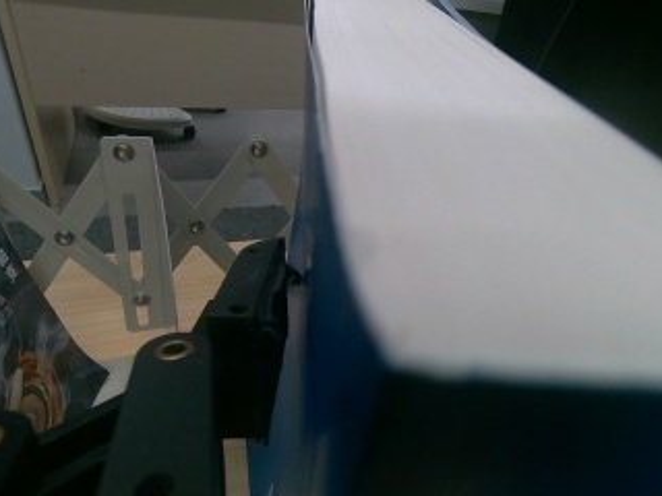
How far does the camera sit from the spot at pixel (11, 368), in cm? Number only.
20.0

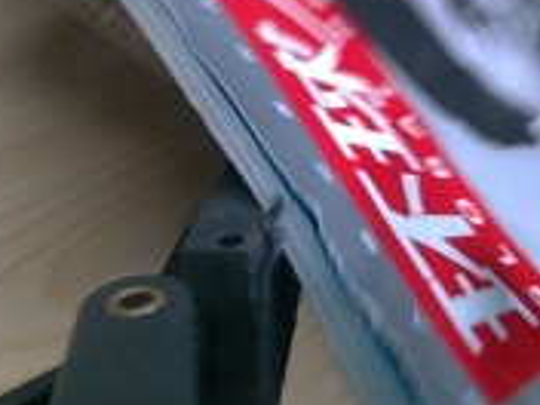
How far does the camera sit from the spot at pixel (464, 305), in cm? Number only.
12.5

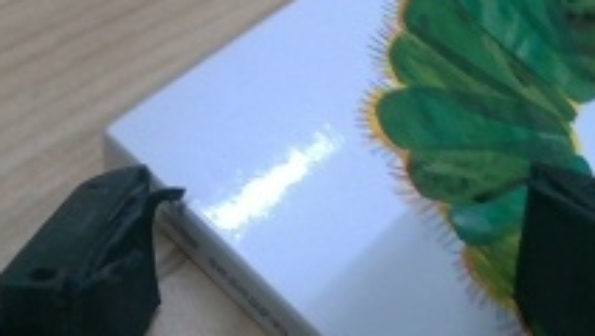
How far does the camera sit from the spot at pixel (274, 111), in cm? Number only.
11.3

